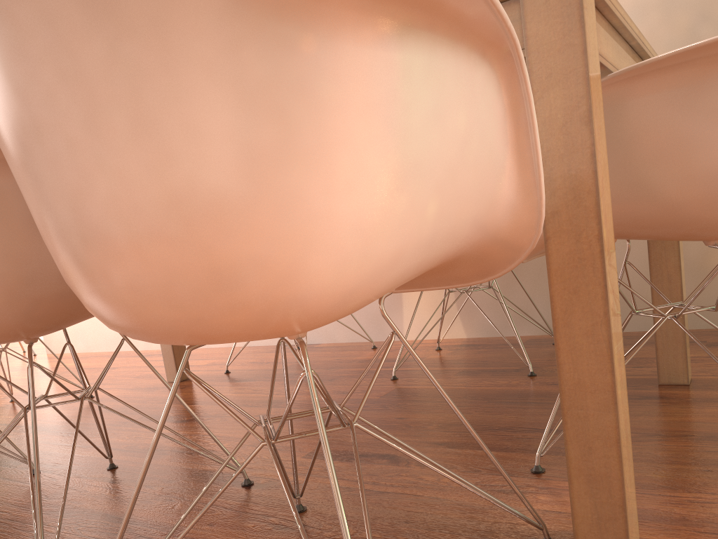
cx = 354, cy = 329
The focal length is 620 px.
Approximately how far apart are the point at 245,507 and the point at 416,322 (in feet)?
5.84

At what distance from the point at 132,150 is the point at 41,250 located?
1.90ft

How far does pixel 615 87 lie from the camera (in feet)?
3.25

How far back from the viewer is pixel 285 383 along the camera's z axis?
103 centimetres

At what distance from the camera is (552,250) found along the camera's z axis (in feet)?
2.73

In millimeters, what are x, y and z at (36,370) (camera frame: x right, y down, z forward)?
(-1955, 253, 3800)

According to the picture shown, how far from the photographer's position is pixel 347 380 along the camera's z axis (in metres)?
2.30

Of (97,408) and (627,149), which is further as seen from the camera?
(97,408)

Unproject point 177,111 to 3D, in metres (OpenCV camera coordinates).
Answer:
(-0.15, -0.18, 0.52)

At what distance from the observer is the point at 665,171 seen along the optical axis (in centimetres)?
101

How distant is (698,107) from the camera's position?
96 cm

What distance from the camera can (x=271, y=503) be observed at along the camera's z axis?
4.15ft

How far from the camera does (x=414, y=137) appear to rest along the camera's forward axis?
1.96 feet

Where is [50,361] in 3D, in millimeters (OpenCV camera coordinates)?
(-2054, 212, 4186)

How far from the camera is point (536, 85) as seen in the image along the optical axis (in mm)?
803

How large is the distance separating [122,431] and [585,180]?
1699mm

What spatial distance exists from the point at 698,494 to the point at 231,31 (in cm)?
102

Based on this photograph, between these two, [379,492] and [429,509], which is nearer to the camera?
[429,509]

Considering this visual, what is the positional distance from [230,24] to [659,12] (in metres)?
2.22

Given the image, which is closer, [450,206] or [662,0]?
[450,206]

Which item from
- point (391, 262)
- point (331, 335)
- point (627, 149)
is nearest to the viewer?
point (391, 262)

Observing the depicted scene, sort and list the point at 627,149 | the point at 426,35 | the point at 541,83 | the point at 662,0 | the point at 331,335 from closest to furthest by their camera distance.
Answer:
the point at 426,35
the point at 541,83
the point at 627,149
the point at 662,0
the point at 331,335

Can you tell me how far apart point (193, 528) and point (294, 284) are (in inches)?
31.3
